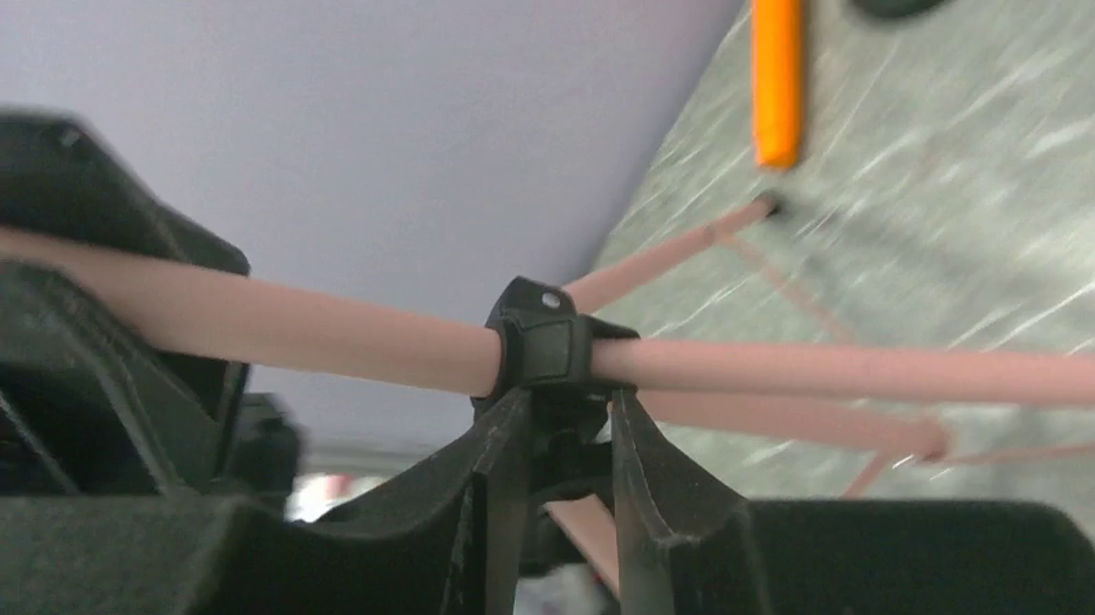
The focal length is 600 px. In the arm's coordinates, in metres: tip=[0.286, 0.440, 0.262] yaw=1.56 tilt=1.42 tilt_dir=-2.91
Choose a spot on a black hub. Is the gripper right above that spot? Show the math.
Black hub: pixel (556, 350)
Spot straight below the gripper: (569, 401)
Error right in the picture ≈ 0.006 m, ignoring height (the point only appears left of the landing spot because of the viewpoint)
Error up in the picture ≈ 0.010 m
Picture right, in the arm's axes = (cos(yaw), sin(yaw)) = (cos(1.56), sin(1.56)) = (0.011, 1.000)
Picture up, in the arm's axes = (-sin(yaw), cos(yaw)) = (-1.000, 0.011)
Move = error right × picture right + error up × picture up = 0.006 × (0.011, 1.000) + 0.010 × (-1.000, 0.011) = (-0.010, 0.006) m
New position = tip + move = (0.286, 0.440) + (-0.010, 0.006) = (0.276, 0.446) m
Distance to move = √((-0.010)² + 0.006²) = 0.012 m
Lined up (within 0.02 m)? 0.012 < 0.02, so yes
